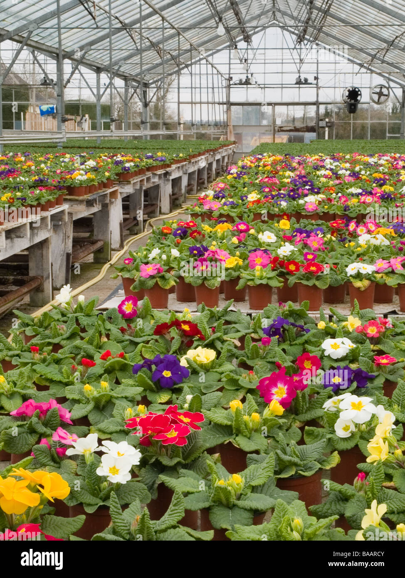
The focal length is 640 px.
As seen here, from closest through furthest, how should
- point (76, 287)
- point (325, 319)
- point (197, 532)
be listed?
point (197, 532) → point (325, 319) → point (76, 287)

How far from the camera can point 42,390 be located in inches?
82.0

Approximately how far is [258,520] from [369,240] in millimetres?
2308

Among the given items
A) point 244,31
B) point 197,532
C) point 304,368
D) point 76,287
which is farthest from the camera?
point 244,31

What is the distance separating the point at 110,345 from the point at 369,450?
3.59 feet

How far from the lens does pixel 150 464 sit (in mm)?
1559

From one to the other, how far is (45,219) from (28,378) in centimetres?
284

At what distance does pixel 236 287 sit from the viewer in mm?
3025

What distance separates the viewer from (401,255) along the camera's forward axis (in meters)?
3.24

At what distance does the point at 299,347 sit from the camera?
221 cm

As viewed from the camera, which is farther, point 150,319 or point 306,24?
point 306,24

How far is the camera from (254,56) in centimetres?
2519

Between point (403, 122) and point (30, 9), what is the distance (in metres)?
15.4

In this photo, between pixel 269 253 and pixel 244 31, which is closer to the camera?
pixel 269 253

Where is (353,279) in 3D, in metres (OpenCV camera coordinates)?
(0.69, -0.04, 2.93)

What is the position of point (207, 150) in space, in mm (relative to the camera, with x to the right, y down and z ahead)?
(113, -3005, 13953)

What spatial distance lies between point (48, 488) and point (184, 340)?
3.59 feet

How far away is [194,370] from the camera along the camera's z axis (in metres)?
2.06

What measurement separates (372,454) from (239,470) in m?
0.37

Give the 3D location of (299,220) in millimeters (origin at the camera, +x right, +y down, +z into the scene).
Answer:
(750, -530, 4992)

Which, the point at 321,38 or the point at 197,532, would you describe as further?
the point at 321,38

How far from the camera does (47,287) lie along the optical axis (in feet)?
16.1

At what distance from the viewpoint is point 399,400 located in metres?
1.81
